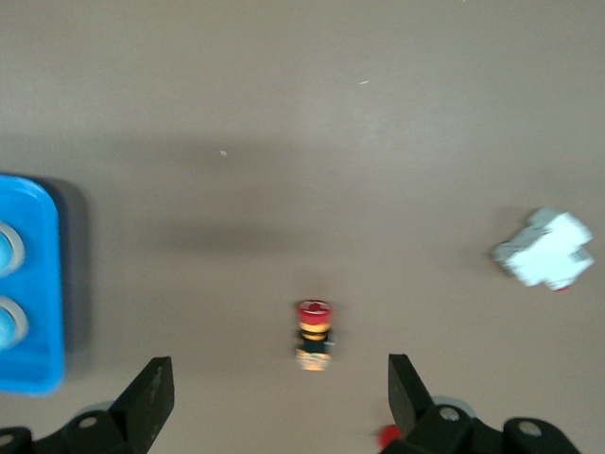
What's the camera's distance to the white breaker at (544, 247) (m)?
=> The range from the camera to the white breaker at (544, 247) is 0.386 m.
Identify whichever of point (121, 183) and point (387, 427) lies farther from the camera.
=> Of point (121, 183) and point (387, 427), the one sitting further away is point (387, 427).
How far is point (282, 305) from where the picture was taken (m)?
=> Point (282, 305) has a depth from the camera of 0.444 m.
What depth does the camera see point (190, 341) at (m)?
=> Point (190, 341) lies at roughly 0.457 m from the camera.
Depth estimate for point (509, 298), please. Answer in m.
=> The distance between the lens and point (509, 298) is 0.437 m.
